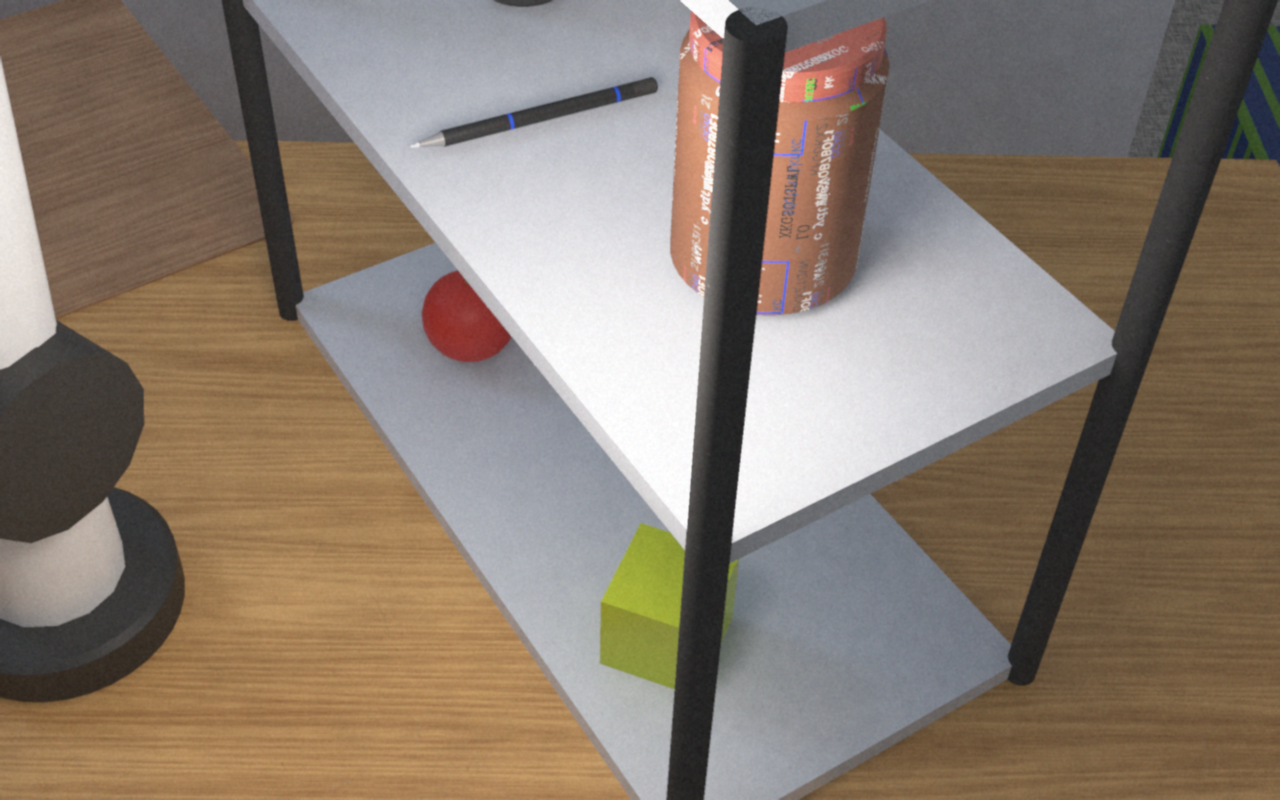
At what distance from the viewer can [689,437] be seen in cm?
70.4

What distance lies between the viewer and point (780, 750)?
887 mm

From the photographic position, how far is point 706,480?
614 millimetres

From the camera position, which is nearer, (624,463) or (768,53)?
(768,53)

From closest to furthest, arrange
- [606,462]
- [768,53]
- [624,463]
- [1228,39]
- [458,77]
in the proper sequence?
[768,53] → [1228,39] → [624,463] → [458,77] → [606,462]

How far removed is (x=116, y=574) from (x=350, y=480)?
6.37 inches

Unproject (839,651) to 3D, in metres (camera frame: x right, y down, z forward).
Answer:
(0.114, 0.143, 0.933)

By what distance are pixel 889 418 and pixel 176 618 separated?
457 millimetres

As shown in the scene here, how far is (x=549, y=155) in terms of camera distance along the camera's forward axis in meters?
0.835

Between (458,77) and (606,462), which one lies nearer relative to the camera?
(458,77)

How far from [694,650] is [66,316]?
61.9cm

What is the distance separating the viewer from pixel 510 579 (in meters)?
0.962

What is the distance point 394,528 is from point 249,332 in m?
0.205

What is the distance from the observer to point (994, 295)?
771mm

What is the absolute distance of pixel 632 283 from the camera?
0.770m

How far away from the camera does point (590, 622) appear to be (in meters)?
0.942

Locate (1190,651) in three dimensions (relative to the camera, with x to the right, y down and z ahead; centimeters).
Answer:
(32.1, 14.7, 95.6)

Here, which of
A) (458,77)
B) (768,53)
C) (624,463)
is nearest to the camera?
(768,53)

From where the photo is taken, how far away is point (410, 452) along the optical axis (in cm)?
102.8

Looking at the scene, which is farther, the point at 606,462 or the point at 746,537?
the point at 606,462

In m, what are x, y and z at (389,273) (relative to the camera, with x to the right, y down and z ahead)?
(-0.174, -0.088, 1.141)

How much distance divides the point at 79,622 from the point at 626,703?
0.306 m

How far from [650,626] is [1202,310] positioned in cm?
51.5
